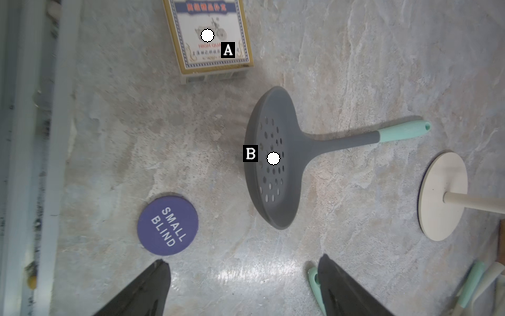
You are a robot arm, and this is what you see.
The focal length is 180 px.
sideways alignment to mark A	left 2.8 cm
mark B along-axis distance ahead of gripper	6.5 cm
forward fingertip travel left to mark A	9.7 cm
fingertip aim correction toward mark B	right 2.2 cm, then up 2.9 cm
